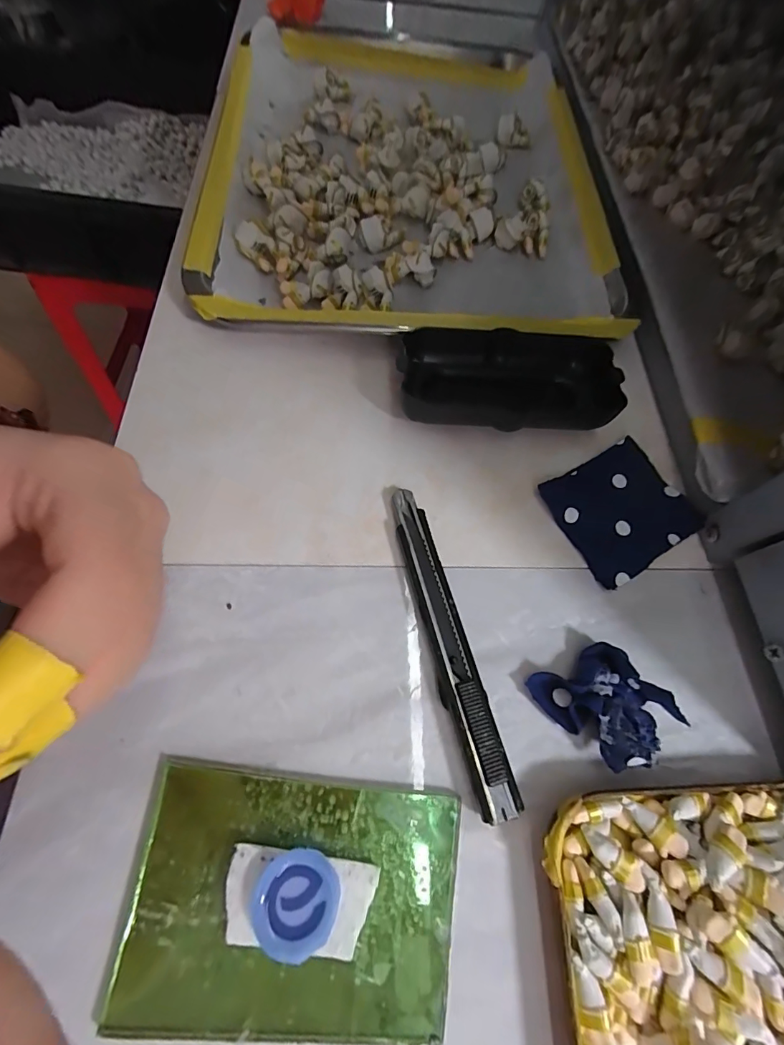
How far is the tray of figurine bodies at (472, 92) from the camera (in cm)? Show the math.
Edge pixels: (183, 258), (625, 289)
Actual size ≈ 30.6 cm
Size in pixels = √((625 - 183)² + (289 - 258)²) = 443 px
Focal length ≈ 420 px
Depth = focal length × actual size / size in pixels = 420 × 30.6 / 443 = 29.0 cm
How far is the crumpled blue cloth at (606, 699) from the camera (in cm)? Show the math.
Edge pixels: (541, 671), (650, 766)
Actual size ≈ 5.7 cm
Size in pixels = √((650 - 541)² + (766 - 671)²) = 145 px
Depth = focal length × actual size / size in pixels = 420 × 5.7 / 145 = 16.5 cm
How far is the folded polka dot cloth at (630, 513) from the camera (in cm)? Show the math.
Edge pixels: (581, 464), (651, 565)
Actual size ≈ 6.1 cm
Size in pixels = √((651 - 581)² + (565 - 464)²) = 123 px
Depth = focal length × actual size / size in pixels = 420 × 6.1 / 123 = 20.8 cm
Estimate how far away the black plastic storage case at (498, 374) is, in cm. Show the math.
Edge pixels: (402, 377), (624, 381)
Actual size ≈ 11.7 cm
Size in pixels = √((624 - 402)² + (381 - 377)²) = 222 px
Depth = focal length × actual size / size in pixels = 420 × 11.7 / 222 = 22.1 cm
